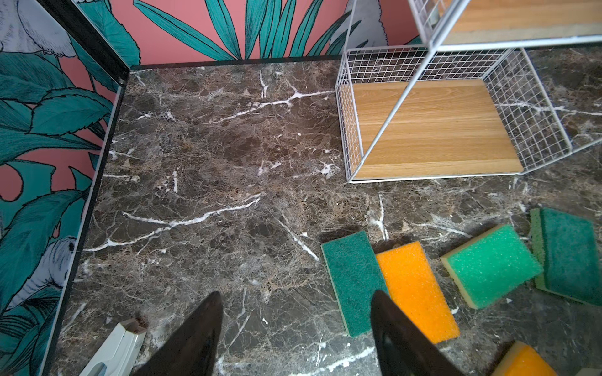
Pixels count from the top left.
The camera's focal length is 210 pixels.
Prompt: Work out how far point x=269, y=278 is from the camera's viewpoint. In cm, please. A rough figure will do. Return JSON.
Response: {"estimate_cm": 32}

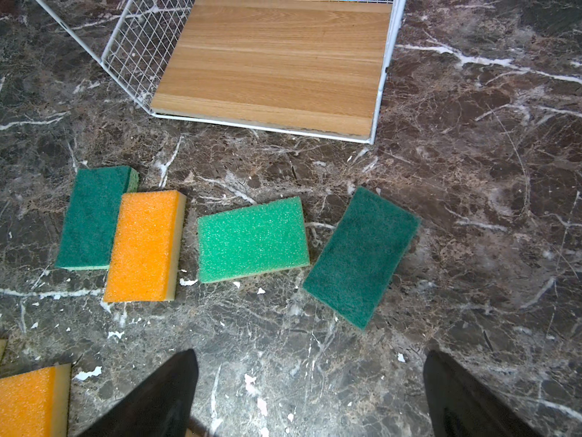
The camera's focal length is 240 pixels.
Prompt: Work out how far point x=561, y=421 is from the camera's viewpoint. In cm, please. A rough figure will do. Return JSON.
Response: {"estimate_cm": 18}

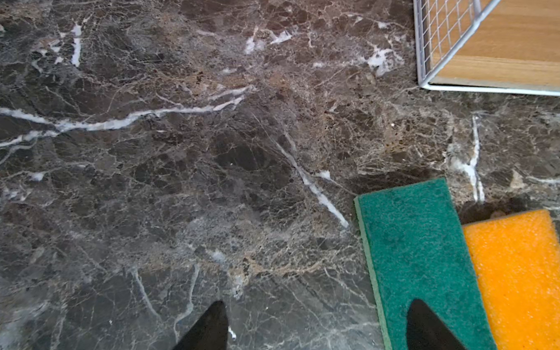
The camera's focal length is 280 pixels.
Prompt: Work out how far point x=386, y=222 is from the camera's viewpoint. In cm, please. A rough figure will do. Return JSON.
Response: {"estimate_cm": 20}

